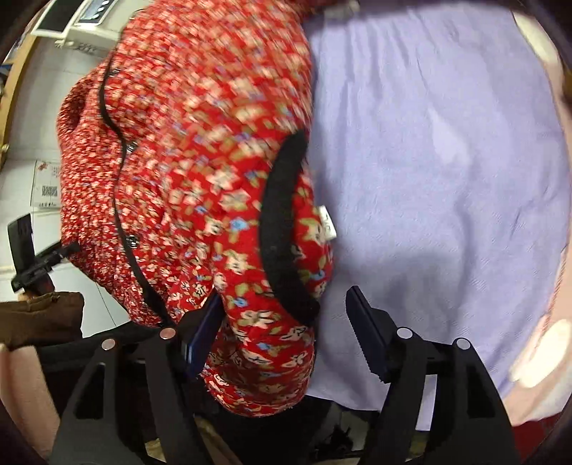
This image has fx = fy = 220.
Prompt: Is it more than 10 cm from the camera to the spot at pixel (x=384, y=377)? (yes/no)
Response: No.

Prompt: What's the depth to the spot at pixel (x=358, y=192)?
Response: Around 14.1 cm.

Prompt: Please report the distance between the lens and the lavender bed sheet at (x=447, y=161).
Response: Around 11.2 cm.

